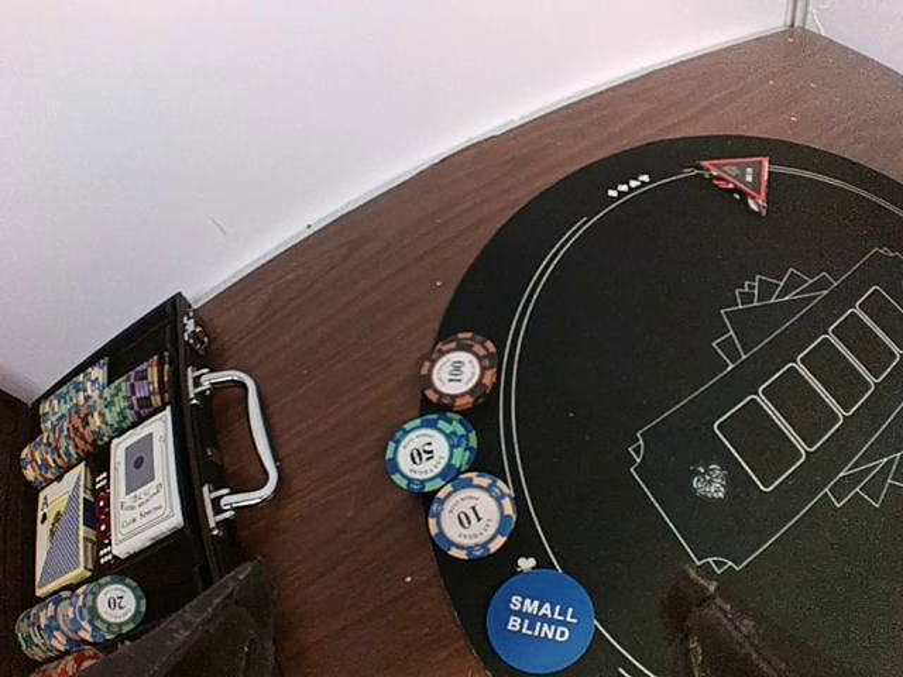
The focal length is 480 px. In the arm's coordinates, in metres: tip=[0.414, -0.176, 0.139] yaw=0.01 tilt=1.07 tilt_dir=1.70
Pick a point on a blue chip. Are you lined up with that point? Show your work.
Blue chip: pixel (541, 619)
Going straight down, the gripper lands at: (525, 627)
Gap right in the picture: about 0.007 m
Gap up in the picture: about 0.003 m
Picture right, in the arm's axes = (cos(yaw), sin(yaw)) = (cos(0.01), sin(0.01)) = (1.000, 0.010)
Picture up, in the arm's axes = (-sin(yaw), cos(yaw)) = (-0.010, 1.000)
Move = gap right * picture right + gap up * picture up = 0.007 * (1.000, 0.010) + 0.003 * (-0.010, 1.000) = (0.007, 0.003) m
Target = tip + move = (0.414, -0.176) + (0.007, 0.003) = (0.421, -0.173) m
Length of the move = sqrt(0.007^2 + 0.003^2) = 0.008 m
Lined up (within 0.02 m)? 0.008 < 0.02, so yes
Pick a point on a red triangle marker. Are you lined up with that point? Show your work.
Red triangle marker: pixel (744, 175)
Going straight down, the gripper lands at: (525, 627)
Gap right in the picture: about 0.192 m
Gap up in the picture: about 0.278 m
Picture right, in the arm's axes = (cos(yaw), sin(yaw)) = (cos(0.01), sin(0.01)) = (1.000, 0.010)
Picture up, in the arm's axes = (-sin(yaw), cos(yaw)) = (-0.010, 1.000)
Move = gap right * picture right + gap up * picture up = 0.192 * (1.000, 0.010) + 0.278 * (-0.010, 1.000) = (0.189, 0.280) m
Target = tip + move = (0.414, -0.176) + (0.189, 0.280) = (0.603, 0.104) m
Length of the move = sqrt(0.189^2 + 0.280^2) = 0.338 m
Lined up (within 0.02 m)? 0.338 >= 0.02, so no
